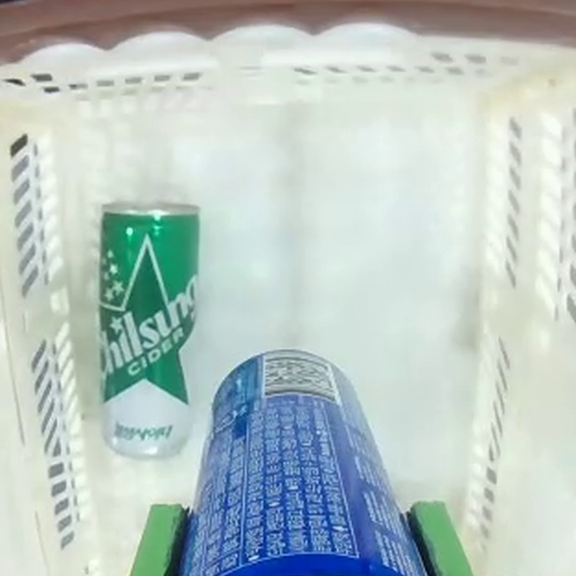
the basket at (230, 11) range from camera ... 14.3 cm.
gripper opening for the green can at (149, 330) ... 4.6 cm.
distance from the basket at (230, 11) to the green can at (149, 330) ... 20.6 cm.
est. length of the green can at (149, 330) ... 13.1 cm.
